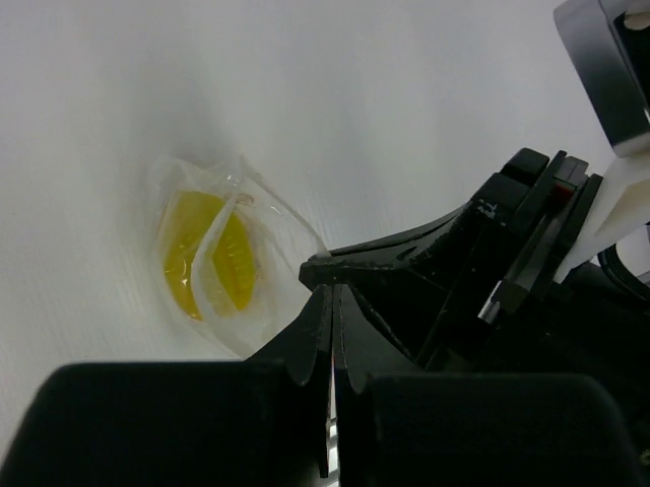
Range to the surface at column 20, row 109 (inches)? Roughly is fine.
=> 10 inches
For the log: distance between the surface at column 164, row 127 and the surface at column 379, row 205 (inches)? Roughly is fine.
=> 8 inches
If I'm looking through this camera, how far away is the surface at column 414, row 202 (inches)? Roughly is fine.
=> 15 inches
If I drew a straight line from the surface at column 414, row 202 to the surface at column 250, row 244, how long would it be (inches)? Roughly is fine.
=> 6 inches
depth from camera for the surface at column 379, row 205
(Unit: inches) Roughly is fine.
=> 15 inches
